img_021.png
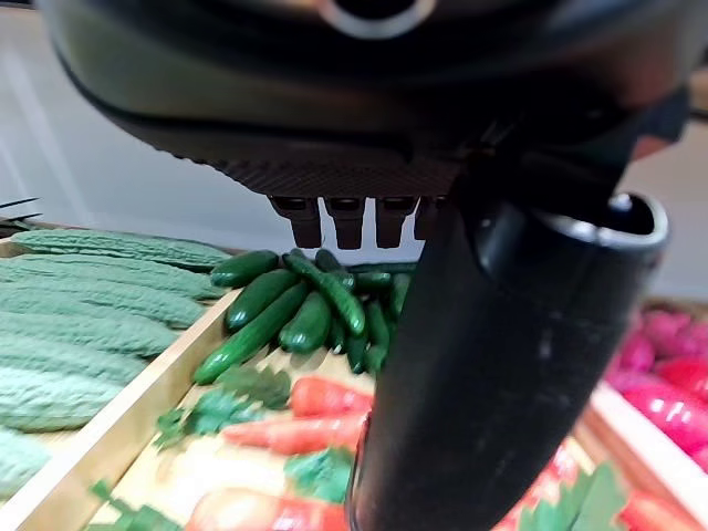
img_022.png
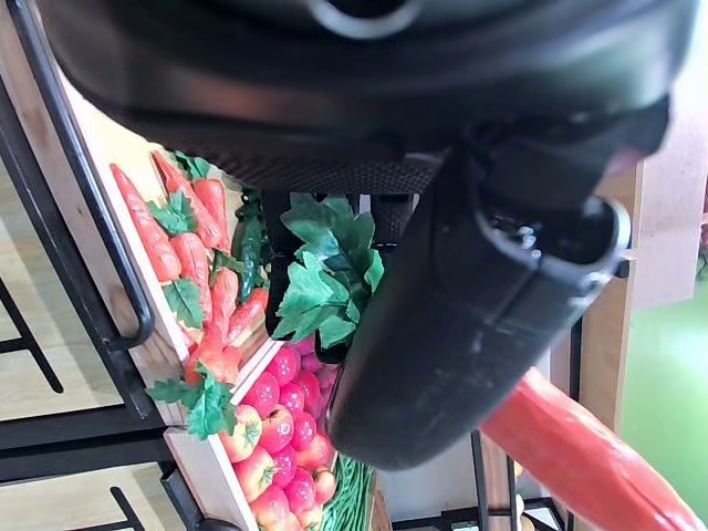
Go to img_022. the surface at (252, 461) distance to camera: 47.8 cm.
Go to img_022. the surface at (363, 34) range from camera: 4.0 cm.
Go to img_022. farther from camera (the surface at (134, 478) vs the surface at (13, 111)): The surface at (134, 478).
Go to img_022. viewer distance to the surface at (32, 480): 44.0 cm.
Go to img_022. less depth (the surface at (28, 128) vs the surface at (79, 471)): The surface at (28, 128).
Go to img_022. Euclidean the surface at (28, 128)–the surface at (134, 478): 42.0 cm.
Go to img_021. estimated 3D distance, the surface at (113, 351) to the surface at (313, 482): 23.8 cm.
